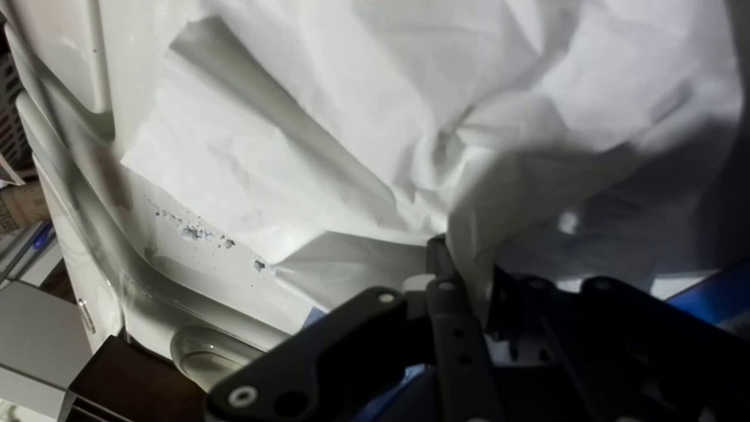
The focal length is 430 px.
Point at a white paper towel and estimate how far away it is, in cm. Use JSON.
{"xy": [387, 122], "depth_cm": 13.5}
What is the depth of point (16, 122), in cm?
163.3
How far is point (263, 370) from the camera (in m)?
0.090
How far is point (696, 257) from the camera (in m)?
0.141
